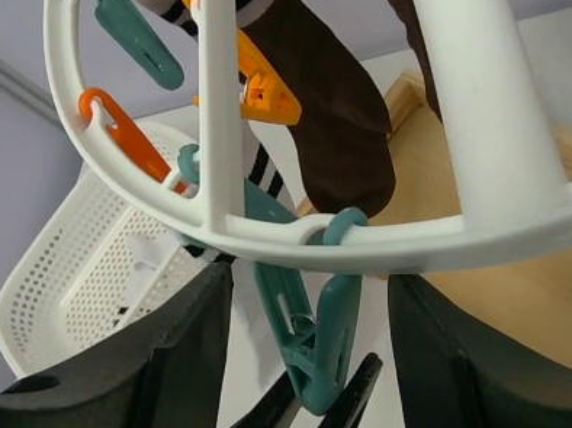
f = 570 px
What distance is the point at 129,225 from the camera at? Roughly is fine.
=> Approximately 85 centimetres
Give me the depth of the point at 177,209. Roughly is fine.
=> Approximately 16 centimetres
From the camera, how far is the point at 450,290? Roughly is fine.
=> Approximately 57 centimetres
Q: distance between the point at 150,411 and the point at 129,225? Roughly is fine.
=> Approximately 80 centimetres
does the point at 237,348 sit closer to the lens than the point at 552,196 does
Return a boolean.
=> False
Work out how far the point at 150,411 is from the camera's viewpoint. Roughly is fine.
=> Approximately 8 centimetres
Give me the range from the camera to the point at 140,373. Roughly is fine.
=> Approximately 8 centimetres
